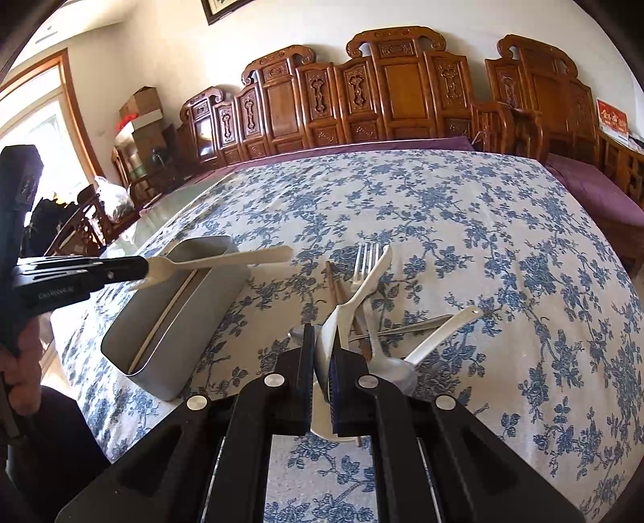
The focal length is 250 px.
Camera-to-long carved wooden bench @ 395,93 range? 95.3 centimeters
Tell me the distance from the viewpoint to the surface at 323,70. 101.2 centimeters
Which sits in front relative to the camera, the grey tray @ 177,322 or the fork @ 368,258? The grey tray
Give me the range from the camera to the surface at 139,340. 25.1 centimeters
Depth check: is the metal spoon @ 387,362 in front of the tabletop @ 503,250 from the camera's point of view? True or false? True
Who's closer to the camera, the surface at 351,446 or the surface at 302,230? The surface at 351,446
The surface at 141,412 closer than 40 centimeters to the lens? True or false? True
